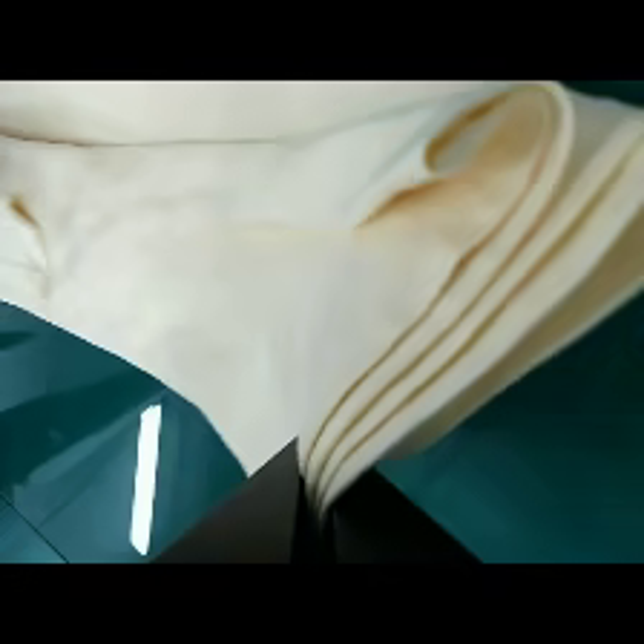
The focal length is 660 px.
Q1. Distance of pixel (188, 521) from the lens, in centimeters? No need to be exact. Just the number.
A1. 30

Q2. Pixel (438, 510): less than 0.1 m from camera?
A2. no

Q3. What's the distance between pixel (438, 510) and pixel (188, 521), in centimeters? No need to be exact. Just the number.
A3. 13

